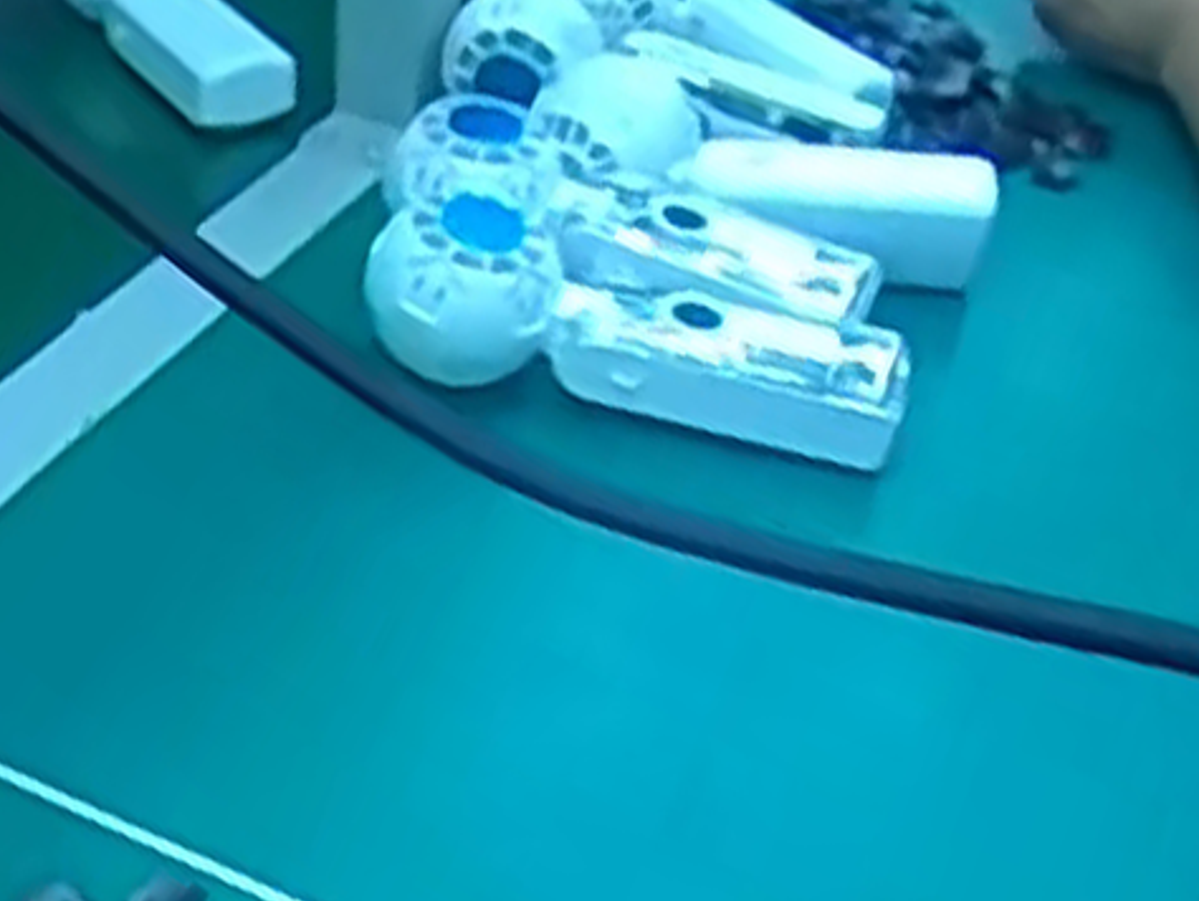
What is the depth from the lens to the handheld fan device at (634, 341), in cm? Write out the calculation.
Opposite edges: (369, 258), (896, 437)
Real size across the view ≈ 18.1 cm
Apparent size = √((896 − 369)² + (437 − 258)²) = 557 px
Focal length ≈ 1950 px
Distance from the camera = focal length × real size / apparent size = 1950 × 18.1 / 557 = 63.4 cm
